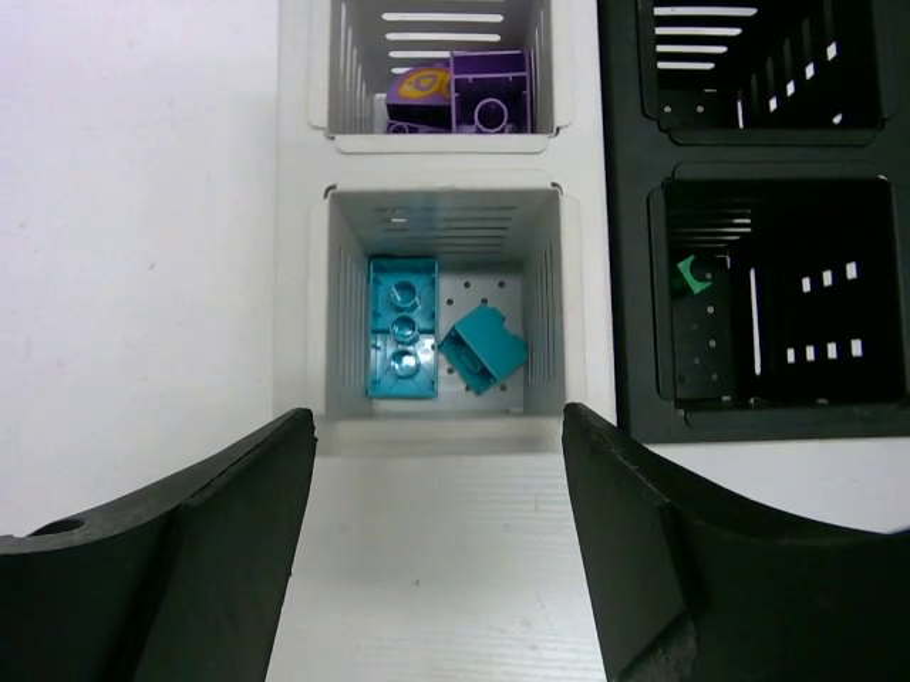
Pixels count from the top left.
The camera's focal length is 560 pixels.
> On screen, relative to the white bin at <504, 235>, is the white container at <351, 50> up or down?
Up
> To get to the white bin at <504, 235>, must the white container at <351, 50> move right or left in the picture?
Right
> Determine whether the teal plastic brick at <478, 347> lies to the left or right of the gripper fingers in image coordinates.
Right
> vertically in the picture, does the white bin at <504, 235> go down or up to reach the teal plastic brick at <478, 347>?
Down
